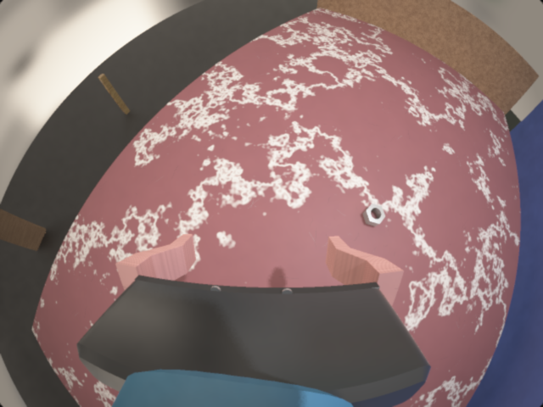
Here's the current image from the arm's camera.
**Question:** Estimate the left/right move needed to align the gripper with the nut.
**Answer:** Just about 15.4 cm right.

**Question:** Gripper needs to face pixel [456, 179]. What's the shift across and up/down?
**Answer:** Go 35.8 cm right and 4.9 cm up.

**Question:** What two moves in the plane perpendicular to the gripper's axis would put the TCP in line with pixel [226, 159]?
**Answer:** Jog 6.0 cm left and 6.3 cm up.

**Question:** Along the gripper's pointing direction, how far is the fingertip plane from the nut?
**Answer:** 10.8 cm along the approach axis.

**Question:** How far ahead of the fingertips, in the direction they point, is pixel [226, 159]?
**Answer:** Approximately 16.5 cm.

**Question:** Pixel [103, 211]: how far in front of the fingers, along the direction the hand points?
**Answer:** 12.1 cm from the fingertips.

